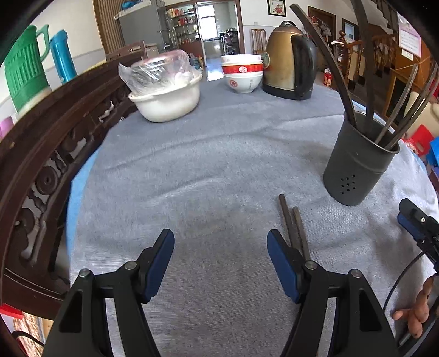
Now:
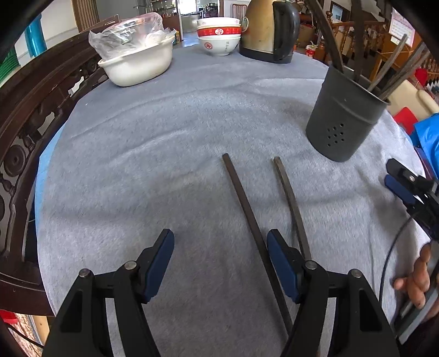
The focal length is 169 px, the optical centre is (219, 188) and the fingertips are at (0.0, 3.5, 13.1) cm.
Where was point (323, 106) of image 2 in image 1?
[338, 158]
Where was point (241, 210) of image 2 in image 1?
[262, 254]
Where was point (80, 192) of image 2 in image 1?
[118, 224]
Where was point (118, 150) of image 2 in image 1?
[154, 190]
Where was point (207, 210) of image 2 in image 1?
[234, 253]
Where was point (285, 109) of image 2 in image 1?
[305, 155]
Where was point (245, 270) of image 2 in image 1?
[261, 302]
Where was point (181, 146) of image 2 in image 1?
[213, 194]
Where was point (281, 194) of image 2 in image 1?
[296, 241]
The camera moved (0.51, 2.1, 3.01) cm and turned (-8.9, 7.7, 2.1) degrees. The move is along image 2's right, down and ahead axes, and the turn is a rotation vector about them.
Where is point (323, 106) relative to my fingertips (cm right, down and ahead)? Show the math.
In image 1: (338, 158)
Lens distortion: too large to triangulate
Estimated depth ≈ 14.1 cm
Right of the camera ≈ 11.2 cm
Down from the camera ≈ -8.8 cm
Offset = (right, down, depth) - fingertips = (11.2, -8.8, 14.1) - (0.0, 3.5, 13.1) = (11.2, -12.3, 1.0) cm
Would the fingertips close on that exact spot? no
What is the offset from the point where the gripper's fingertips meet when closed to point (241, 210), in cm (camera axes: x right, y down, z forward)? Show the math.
In image 1: (262, 254)
Lens distortion: too large to triangulate
Estimated depth ≈ 14.1 cm
Right of the camera = (x - centre x) * depth / focal length = (241 - 219) * 14.1 / 169 = 1.8 cm
Down from the camera = (y - centre y) * depth / focal length = (210 - 188) * 14.1 / 169 = 1.8 cm
Offset = (right, down, depth) - fingertips = (1.8, 1.8, 14.1) - (0.0, 3.5, 13.1) = (1.8, -1.7, 1.0) cm
Would the fingertips close on that exact spot? maybe
